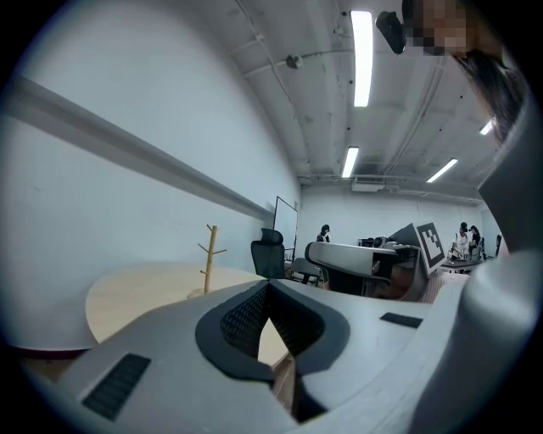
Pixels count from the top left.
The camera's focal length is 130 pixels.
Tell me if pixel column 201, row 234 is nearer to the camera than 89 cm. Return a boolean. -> False
